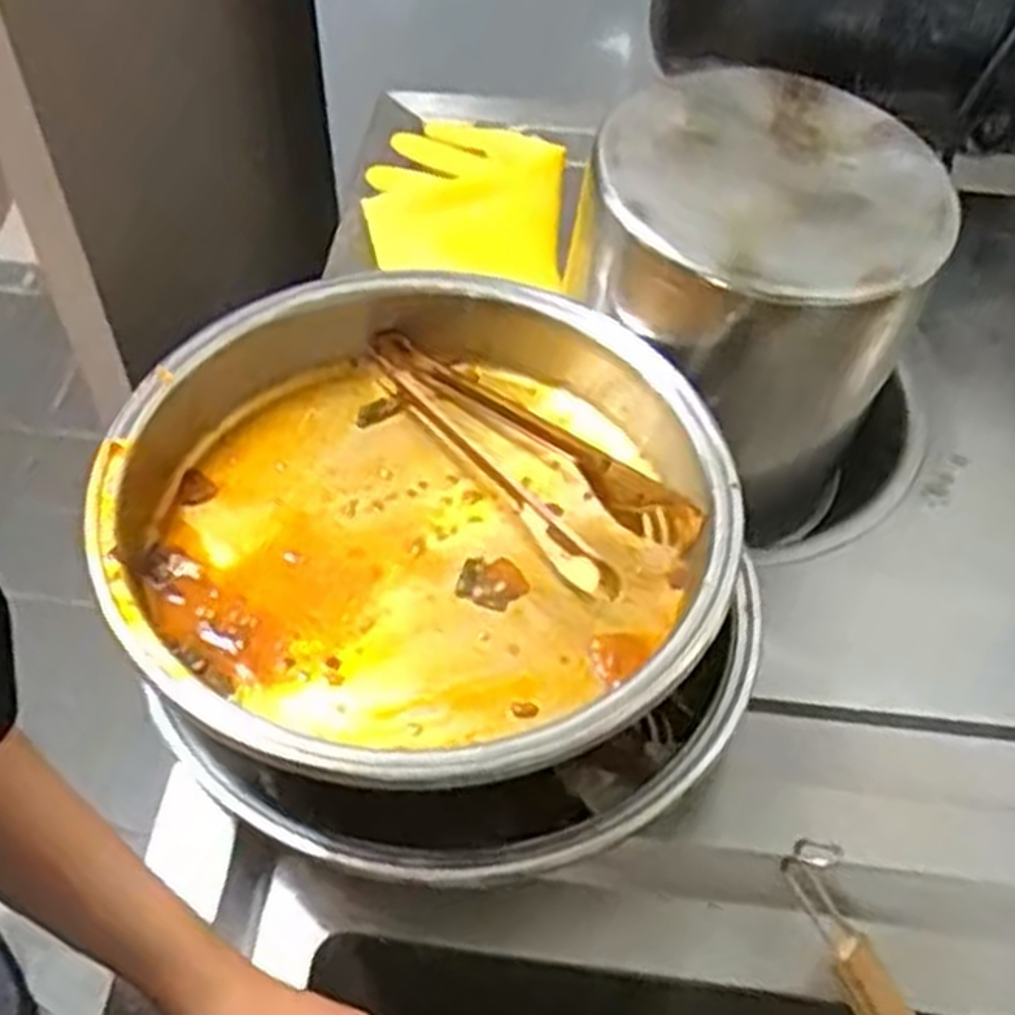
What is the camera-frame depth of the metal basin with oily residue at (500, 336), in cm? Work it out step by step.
Edge pixels: (83, 529), (742, 529)
Real span across the line of sight: about 35.0 cm
Apparent span = 742 - 83 = 659 px
Focal length: about 1150 px
Distance = focal length * real span / apparent span = 1150 * 35.0 / 659 = 61.1 cm
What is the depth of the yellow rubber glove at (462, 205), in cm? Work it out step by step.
Edge pixels: (360, 205), (561, 205)
Real span across the line of sight: about 14.9 cm
Apparent span = 561 - 360 = 201 px
Distance = focal length * real span / apparent span = 1150 * 14.9 / 201 = 85.2 cm
